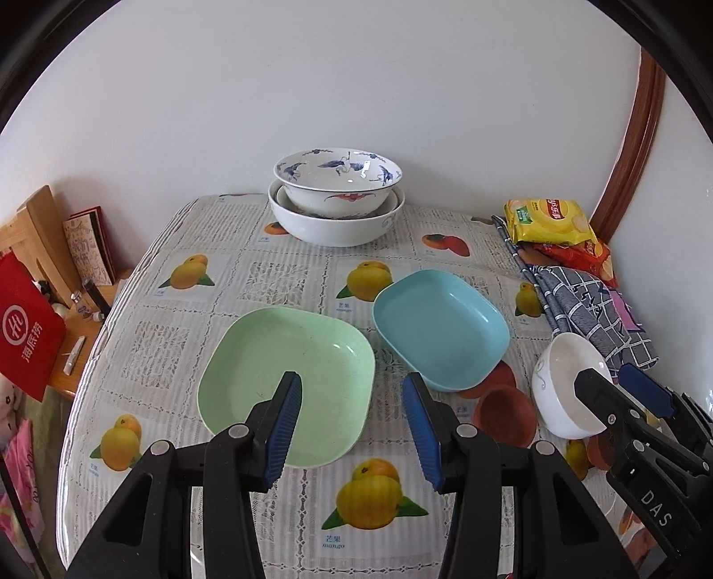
How long would a straight line from the desk at (x=250, y=276) to the green plate at (x=327, y=382) be (cm)? Leave out the unit. 17.6
What depth does the camera see the point at (x=255, y=337) at (cm)? Leave out the unit. 26.0
How far away from the viewer does the green plate at (x=327, y=382) sit (cm)? Leave out the unit. 24.5
Estimate the extra distance from the camera to the point at (x=301, y=169) compared with the desk at (x=250, y=276). [cm] Leave out the unit. 6.0
Please tell me the depth of the point at (x=555, y=385) as seen from the camera. [cm] Leave out the unit. 25.0
From the camera, how far is the point at (x=172, y=339) (cm)? Leave out the unit. 25.9
What depth would a depth sensor at the camera report for the point at (x=432, y=86) (cm)? Leave out the unit. 33.3
